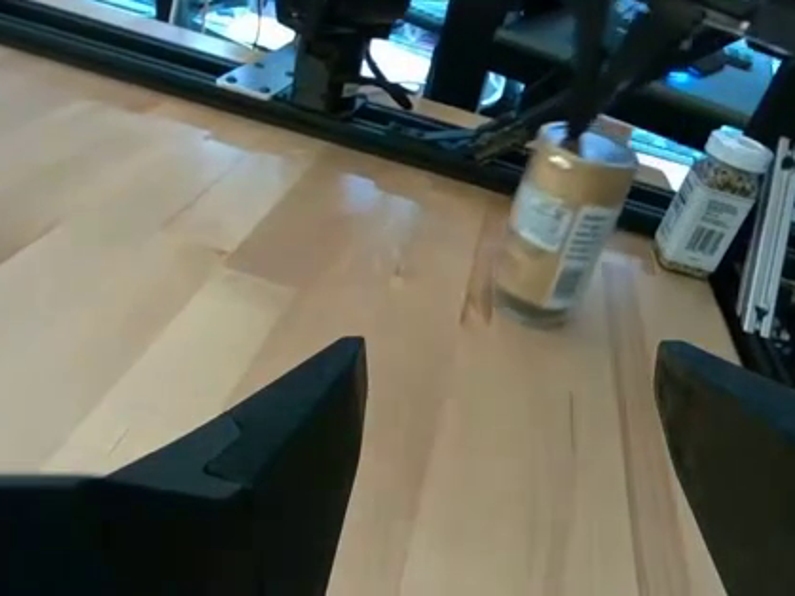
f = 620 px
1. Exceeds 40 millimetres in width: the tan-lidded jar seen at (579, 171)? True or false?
True.
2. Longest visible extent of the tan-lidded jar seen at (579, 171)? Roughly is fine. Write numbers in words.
One hundred twenty-two millimetres.
